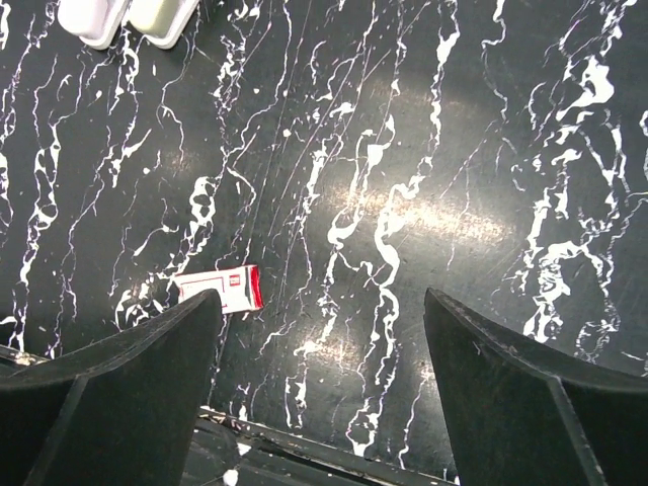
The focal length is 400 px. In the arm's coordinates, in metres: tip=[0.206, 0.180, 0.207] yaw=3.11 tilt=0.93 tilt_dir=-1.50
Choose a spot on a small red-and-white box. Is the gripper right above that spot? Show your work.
Small red-and-white box: pixel (237, 286)
Going straight down, the gripper lands at: (353, 282)
Gap right in the image ≈ -0.097 m
Gap up in the image ≈ -0.003 m
Image right, in the arm's axes = (cos(yaw), sin(yaw)) = (cos(3.11), sin(3.11)) = (-1.000, 0.032)
Image up, in the arm's axes = (-sin(yaw), cos(yaw)) = (-0.032, -1.000)
Move = gap right * image right + gap up * image up = -0.097 * (-1.000, 0.032) + (-0.003) * (-0.032, -1.000) = (0.097, 0.000) m
New position = tip + move = (0.206, 0.180) + (0.097, 0.000) = (0.303, 0.180) m
Length of the move = sqrt(0.097^2 + 0.000^2) = 0.097 m
Lined up (within 0.02 m)? 0.097 >= 0.02, so no
